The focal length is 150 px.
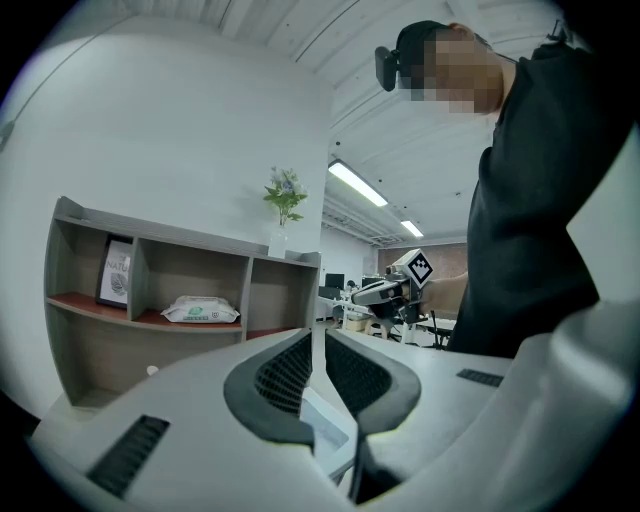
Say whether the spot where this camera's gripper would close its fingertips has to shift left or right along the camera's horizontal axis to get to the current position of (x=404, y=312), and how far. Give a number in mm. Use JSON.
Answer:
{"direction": "right", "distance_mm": 182}

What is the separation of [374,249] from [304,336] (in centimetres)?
547.7

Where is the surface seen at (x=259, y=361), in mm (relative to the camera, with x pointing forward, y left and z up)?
(66, 31, -55)

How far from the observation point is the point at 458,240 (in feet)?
11.73

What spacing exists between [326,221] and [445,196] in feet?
8.94

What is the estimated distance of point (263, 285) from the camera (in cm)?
55.6

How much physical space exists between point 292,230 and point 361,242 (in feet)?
15.23

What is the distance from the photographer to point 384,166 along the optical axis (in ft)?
6.36

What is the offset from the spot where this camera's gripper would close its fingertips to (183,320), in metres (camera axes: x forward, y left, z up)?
(0.189, 0.363, -0.116)

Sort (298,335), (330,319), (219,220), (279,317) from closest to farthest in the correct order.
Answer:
1. (298,335)
2. (219,220)
3. (279,317)
4. (330,319)

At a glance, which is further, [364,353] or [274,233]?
[274,233]

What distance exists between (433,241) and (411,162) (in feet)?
11.25

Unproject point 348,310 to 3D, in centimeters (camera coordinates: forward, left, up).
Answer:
(288.5, -58.7, -109.2)

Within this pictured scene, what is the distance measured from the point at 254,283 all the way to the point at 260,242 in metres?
0.16

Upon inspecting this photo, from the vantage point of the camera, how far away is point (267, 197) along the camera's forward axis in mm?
435

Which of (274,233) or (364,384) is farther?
(274,233)

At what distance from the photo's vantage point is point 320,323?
3666mm

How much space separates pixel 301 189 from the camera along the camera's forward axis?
447 millimetres

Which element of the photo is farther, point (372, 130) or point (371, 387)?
point (372, 130)

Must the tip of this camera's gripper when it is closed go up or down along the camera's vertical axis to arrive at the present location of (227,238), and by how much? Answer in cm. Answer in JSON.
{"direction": "up", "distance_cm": 11.3}

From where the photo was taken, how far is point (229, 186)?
1.575ft

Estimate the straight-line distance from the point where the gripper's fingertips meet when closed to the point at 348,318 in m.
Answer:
3.05

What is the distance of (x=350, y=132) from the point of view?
58.29 inches

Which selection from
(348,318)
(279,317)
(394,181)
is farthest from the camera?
(348,318)

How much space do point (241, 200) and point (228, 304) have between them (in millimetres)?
371

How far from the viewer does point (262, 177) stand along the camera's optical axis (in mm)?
562

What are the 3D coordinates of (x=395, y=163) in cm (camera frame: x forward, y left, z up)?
(182.6, -109.1, 132.2)
